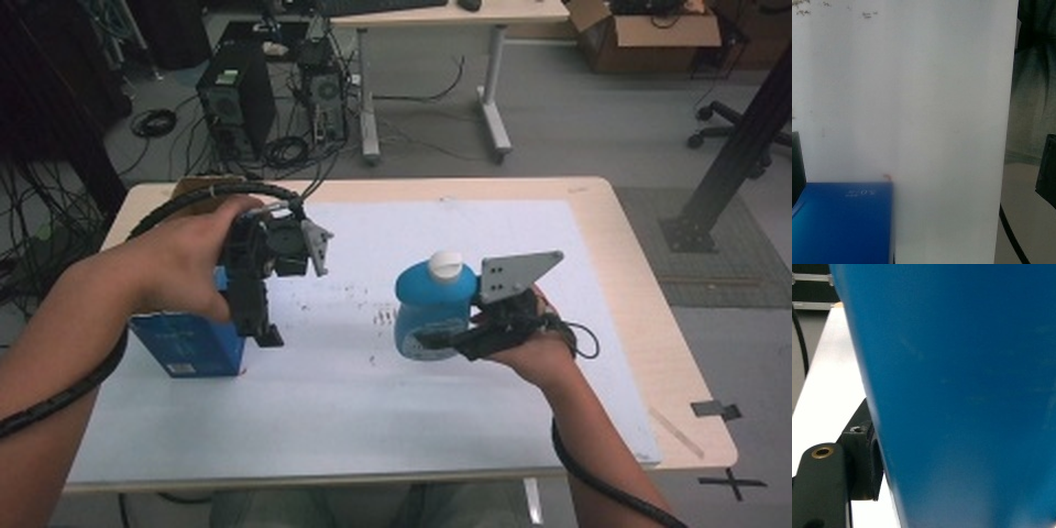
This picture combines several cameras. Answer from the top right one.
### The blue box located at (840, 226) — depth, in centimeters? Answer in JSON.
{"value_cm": 20.7}

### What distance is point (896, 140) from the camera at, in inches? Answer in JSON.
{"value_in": 11.3}

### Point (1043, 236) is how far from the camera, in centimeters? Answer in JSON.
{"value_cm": 116.0}

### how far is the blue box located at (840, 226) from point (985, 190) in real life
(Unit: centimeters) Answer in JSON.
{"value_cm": 18.7}

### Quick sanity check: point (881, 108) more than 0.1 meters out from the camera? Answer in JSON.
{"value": true}

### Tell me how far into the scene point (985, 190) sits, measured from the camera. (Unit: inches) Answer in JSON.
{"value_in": 12.4}

